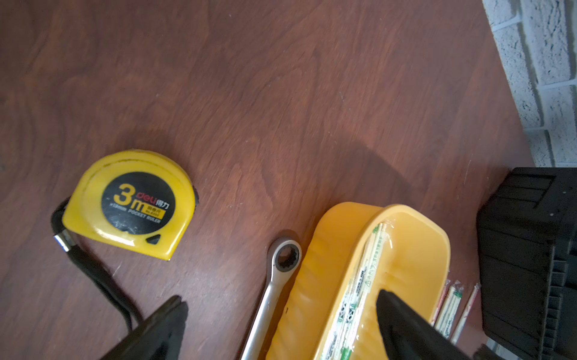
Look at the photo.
Input: If someone blew on the shallow yellow plastic storage box at (413, 265) from the side facing away from the middle of the photo, which way would it drift in the image, left or right?
a: left b: right
Output: a
Input: Is the tape measure most distant from the left or right edge of the photo?
a: left b: right
Output: b
Input: If the tape measure were dragged vertically to the bottom of the photo, would the bottom-right quarter contain it?
a: yes b: no
Output: b
